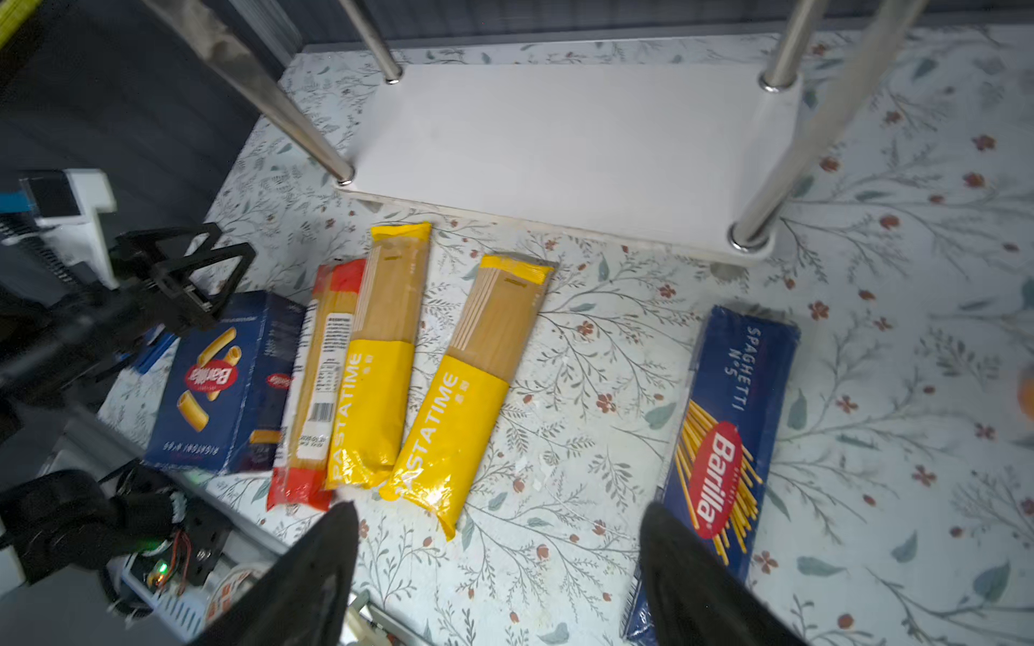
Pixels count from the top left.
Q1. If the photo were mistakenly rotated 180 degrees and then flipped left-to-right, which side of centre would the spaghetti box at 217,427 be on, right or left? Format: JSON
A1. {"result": "left"}

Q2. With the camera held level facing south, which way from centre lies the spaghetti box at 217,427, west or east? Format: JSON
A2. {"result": "east"}

